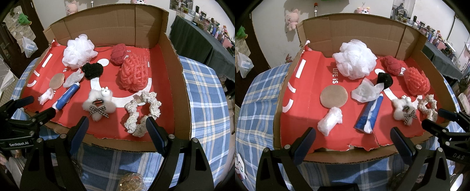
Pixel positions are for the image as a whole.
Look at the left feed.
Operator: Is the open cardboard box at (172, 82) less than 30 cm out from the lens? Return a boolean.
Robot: true
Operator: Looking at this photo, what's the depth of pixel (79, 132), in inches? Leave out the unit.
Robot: 3.1
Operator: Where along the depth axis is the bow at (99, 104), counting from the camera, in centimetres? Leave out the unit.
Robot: 16.0
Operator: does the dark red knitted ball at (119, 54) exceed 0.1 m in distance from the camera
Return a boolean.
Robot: true
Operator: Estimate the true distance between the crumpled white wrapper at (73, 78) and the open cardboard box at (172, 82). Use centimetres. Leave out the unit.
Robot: 19.8
